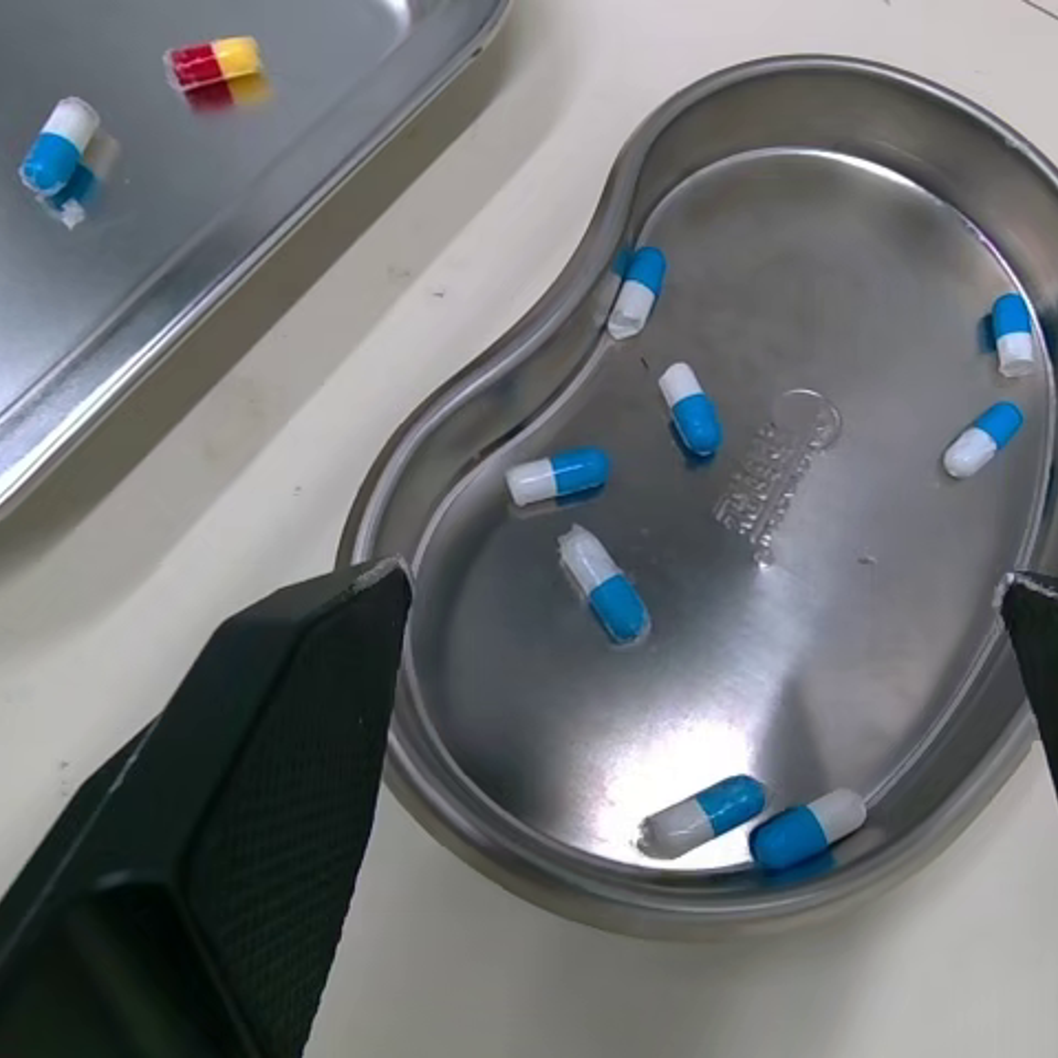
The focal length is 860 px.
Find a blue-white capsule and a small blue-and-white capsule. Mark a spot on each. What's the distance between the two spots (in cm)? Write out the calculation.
Blue-white capsule: pixel (583, 468), depth ≈ 16.2 cm
Small blue-and-white capsule: pixel (728, 803), depth ≈ 14.6 cm
Difference in the image plane ≈ 6.4 cm
Depth difference = 16.2 - 14.6 = 1.6 cm
Total distance = sqrt(difference in the image plane^2 + depth difference^2) = sqrt(6.4^2 + 1.6^2) = 6.6 cm
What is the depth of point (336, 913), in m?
0.078
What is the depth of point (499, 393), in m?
0.153
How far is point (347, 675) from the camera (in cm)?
8.0
